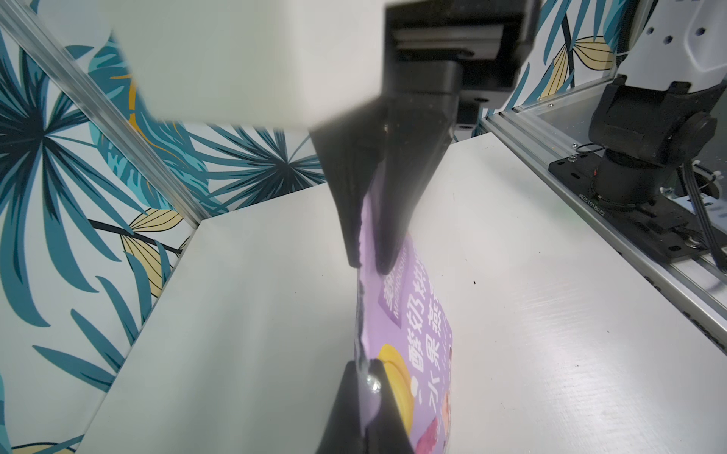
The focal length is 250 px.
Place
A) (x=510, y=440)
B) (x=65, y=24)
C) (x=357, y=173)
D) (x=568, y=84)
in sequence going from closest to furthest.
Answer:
1. (x=357, y=173)
2. (x=510, y=440)
3. (x=65, y=24)
4. (x=568, y=84)

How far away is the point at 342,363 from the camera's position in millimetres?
306

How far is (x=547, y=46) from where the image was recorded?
51.0 centimetres

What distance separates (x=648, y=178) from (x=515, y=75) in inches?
13.42

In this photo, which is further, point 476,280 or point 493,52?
point 476,280

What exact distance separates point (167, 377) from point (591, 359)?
1.691 feet

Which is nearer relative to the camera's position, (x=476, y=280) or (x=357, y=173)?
(x=357, y=173)

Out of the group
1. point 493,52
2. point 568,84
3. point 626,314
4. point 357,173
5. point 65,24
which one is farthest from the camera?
point 568,84

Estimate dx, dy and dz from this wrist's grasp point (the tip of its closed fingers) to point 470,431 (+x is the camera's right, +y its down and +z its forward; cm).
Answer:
(9.8, 12.6, 13.7)

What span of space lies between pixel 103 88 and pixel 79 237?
0.883 ft

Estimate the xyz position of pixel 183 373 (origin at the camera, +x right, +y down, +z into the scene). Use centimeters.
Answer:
(-25.3, 19.5, 35.6)

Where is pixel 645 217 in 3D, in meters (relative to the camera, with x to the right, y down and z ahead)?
(0.345, -0.009, 0.310)

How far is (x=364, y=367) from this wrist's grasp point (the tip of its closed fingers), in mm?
16

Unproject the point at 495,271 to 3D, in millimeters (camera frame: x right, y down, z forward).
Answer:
(172, 56, 332)

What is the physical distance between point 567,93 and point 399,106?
68.1cm

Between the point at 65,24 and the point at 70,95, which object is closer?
the point at 65,24

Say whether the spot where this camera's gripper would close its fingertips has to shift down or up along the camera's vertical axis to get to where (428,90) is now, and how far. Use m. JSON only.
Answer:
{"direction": "up", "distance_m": 0.094}

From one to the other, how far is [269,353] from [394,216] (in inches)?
12.41

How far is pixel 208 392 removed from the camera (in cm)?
32.7

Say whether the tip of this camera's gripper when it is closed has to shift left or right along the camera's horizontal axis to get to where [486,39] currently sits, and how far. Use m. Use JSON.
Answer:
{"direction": "right", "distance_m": 0.040}

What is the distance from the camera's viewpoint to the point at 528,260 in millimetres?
329

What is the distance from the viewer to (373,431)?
0.063m

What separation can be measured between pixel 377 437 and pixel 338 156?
0.293 ft

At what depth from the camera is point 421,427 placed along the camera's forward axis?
0.131m

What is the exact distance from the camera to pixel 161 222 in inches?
22.39

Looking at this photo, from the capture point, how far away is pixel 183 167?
0.587 m

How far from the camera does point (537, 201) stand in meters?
0.389
